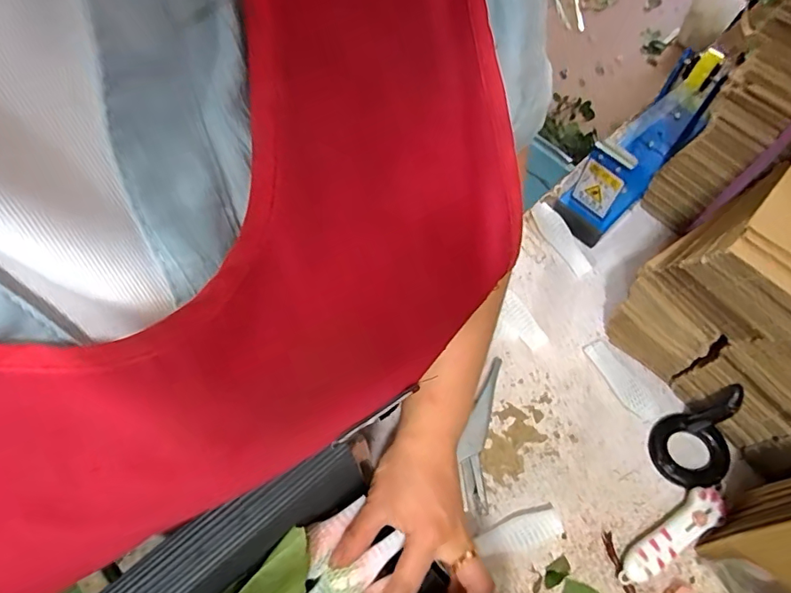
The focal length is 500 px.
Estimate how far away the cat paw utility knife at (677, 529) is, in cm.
43.9
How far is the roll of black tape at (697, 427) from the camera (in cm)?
44.0
